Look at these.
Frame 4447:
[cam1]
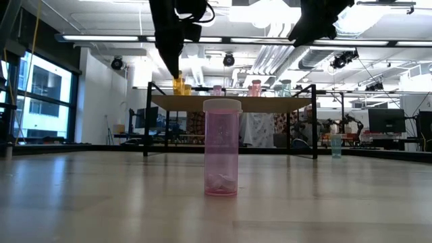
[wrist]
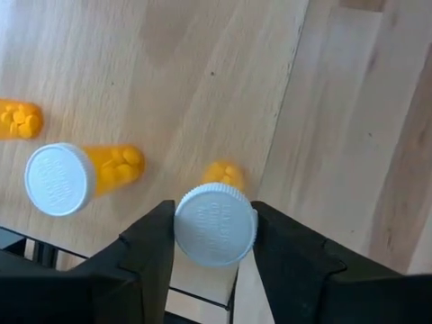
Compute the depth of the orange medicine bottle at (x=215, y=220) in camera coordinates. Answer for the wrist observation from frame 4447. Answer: 0.093 meters
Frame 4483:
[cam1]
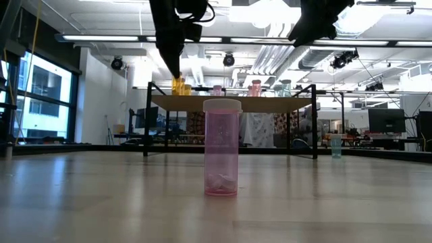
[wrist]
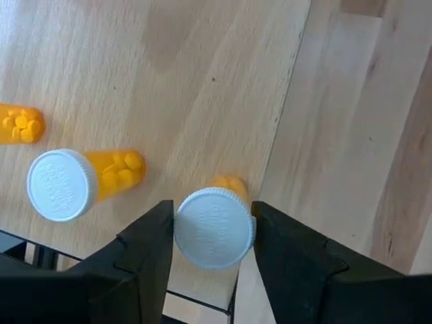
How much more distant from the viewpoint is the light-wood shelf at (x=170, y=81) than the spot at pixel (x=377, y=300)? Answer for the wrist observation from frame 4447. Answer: 0.106 meters
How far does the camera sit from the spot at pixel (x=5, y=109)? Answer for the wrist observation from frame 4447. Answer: 0.144 meters
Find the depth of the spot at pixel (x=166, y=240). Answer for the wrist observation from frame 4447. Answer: 0.080 meters
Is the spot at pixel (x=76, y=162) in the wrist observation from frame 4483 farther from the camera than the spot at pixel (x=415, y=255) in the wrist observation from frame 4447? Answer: no
